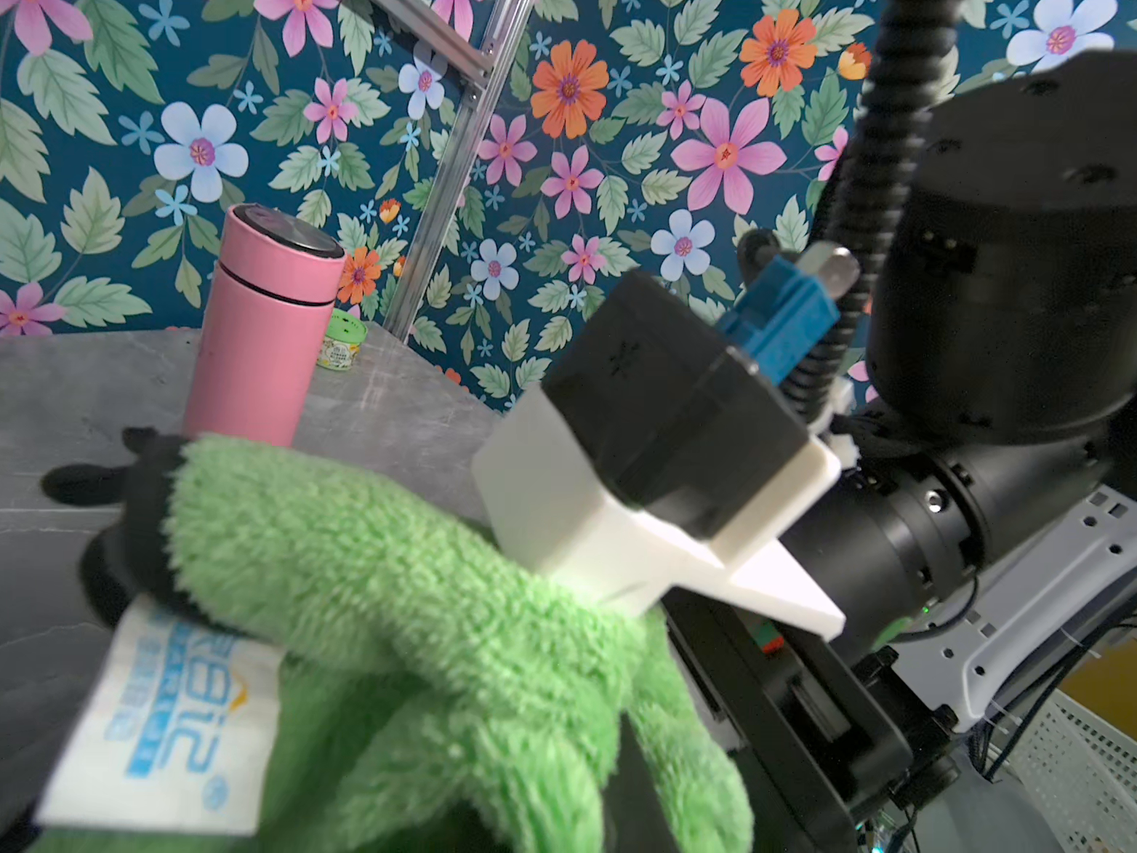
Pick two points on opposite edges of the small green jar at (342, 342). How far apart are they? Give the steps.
Actual size ~ 6.7 cm
Opposite edges: (334, 370), (351, 316)
Apparent size = sqrt((351 - 334)**2 + (370 - 316)**2) = 57 px
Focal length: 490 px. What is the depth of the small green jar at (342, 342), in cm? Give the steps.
Depth = focal length * actual size / apparent size = 490 * 6.7 / 57 = 57.6 cm
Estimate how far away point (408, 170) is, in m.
0.727
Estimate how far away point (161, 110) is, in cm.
44.8
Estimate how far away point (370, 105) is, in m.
0.621
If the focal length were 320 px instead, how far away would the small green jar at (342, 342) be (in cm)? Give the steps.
Depth = focal length * actual size / apparent size = 320 * 6.7 / 57 = 37.6 cm
